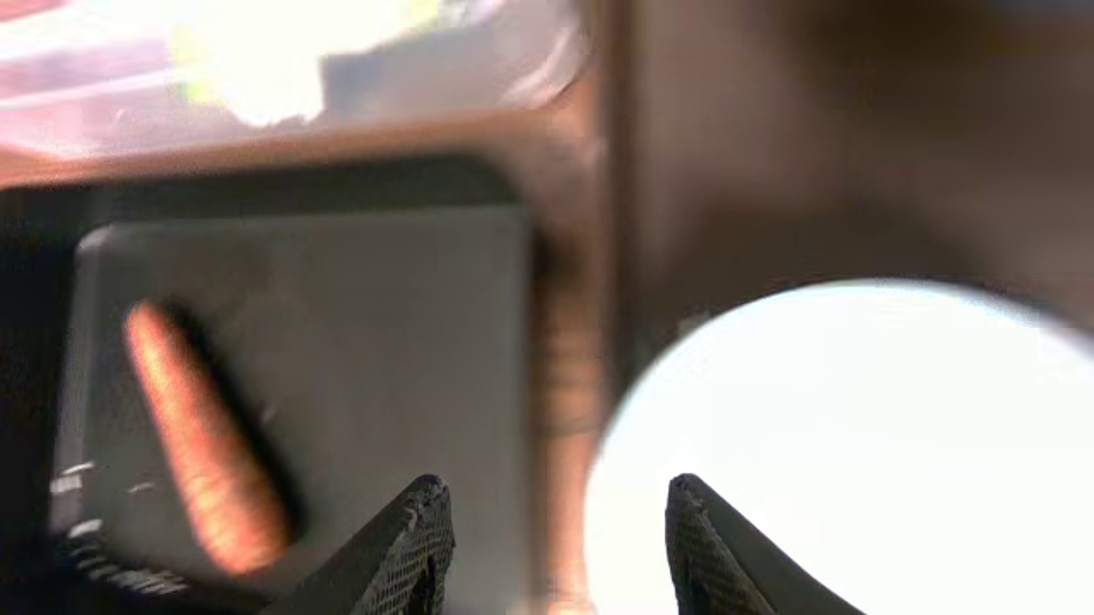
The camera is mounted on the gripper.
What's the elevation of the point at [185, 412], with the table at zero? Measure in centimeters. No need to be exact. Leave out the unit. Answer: 2
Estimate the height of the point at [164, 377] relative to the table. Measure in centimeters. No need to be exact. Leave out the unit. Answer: 2
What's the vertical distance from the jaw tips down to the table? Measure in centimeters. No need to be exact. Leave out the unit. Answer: 9
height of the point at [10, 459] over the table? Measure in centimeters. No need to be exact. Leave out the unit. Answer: 2
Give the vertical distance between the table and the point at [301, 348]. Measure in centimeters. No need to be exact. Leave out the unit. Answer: 0
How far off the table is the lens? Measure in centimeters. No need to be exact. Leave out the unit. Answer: 18
